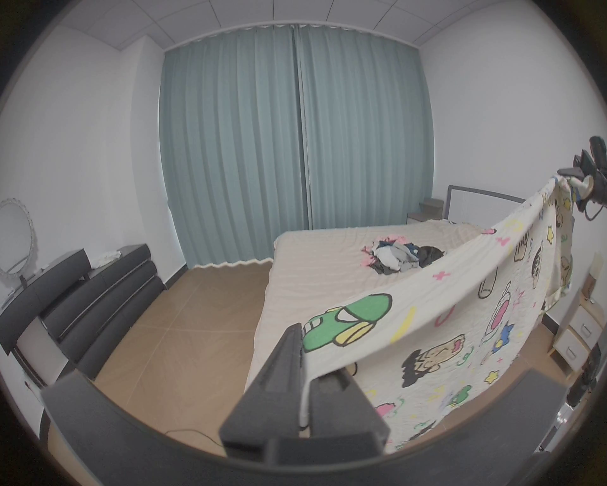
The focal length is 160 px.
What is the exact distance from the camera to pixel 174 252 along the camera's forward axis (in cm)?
162.6

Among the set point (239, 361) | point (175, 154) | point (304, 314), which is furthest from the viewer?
point (175, 154)

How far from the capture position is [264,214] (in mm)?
1776

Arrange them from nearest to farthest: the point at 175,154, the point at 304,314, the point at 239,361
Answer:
the point at 304,314, the point at 239,361, the point at 175,154

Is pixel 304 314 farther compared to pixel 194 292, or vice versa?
pixel 194 292

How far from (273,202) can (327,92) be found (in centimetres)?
133.8

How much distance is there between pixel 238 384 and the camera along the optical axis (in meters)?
0.66

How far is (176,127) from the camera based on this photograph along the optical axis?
1.27 metres

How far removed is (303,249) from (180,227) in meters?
1.56

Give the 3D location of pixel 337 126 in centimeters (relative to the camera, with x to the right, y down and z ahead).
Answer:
(36.2, -122.2, 148.0)

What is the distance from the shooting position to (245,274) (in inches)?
68.36

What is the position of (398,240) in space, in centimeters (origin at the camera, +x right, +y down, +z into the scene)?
(60.1, -1.3, 94.3)

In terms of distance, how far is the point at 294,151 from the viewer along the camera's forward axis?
1.54m

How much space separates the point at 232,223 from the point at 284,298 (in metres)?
1.38

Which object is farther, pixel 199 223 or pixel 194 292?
pixel 199 223

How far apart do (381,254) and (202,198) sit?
1.82m

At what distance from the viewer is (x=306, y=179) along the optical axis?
5.370 feet

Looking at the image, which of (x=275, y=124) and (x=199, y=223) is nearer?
(x=275, y=124)

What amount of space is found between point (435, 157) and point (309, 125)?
5.521 ft

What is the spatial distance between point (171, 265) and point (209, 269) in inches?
17.91

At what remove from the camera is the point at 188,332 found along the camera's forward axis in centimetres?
95.1

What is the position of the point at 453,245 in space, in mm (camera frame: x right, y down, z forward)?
(1179, 23, 1000)

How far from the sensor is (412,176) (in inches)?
68.79
